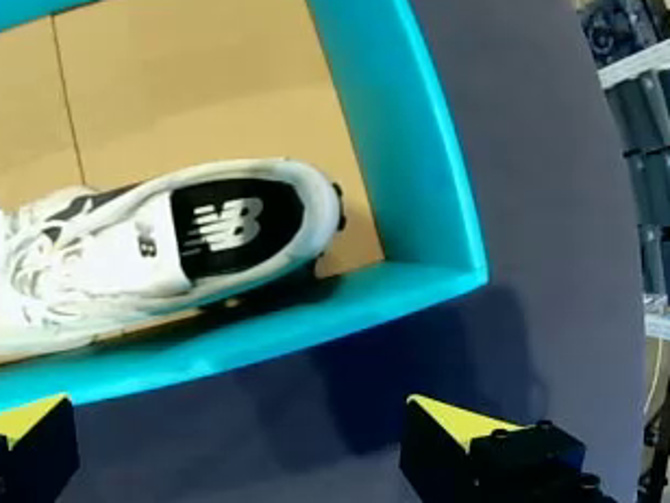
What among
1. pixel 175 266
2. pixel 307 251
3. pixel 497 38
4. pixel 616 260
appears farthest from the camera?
pixel 616 260

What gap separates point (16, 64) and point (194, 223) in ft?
0.720

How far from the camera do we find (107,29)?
0.304 m

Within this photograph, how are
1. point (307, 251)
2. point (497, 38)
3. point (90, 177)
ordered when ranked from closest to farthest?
point (307, 251)
point (90, 177)
point (497, 38)

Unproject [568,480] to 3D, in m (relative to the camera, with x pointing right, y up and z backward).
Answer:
(0.046, -0.042, -0.070)

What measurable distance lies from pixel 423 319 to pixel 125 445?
0.871 feet

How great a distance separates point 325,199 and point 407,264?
10.6cm

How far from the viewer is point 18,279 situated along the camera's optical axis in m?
0.218

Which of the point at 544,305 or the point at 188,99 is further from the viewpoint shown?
the point at 544,305

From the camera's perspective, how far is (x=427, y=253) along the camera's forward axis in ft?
0.933

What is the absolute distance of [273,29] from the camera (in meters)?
0.338

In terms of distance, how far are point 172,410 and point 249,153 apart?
0.686 ft

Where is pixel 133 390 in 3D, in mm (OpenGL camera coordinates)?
(-91, -66, -191)

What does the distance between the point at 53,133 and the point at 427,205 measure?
279 mm

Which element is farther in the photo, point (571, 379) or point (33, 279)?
point (571, 379)

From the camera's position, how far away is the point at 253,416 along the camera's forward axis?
34.4 cm

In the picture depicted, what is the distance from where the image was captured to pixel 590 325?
426mm

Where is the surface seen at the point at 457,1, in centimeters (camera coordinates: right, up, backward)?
(12.9, 23.6, -38.6)

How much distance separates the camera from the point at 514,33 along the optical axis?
1.316 feet

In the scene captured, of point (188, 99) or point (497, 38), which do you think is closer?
point (188, 99)

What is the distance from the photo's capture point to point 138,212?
225 mm

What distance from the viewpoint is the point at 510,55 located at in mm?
399

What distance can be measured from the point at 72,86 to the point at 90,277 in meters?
0.181
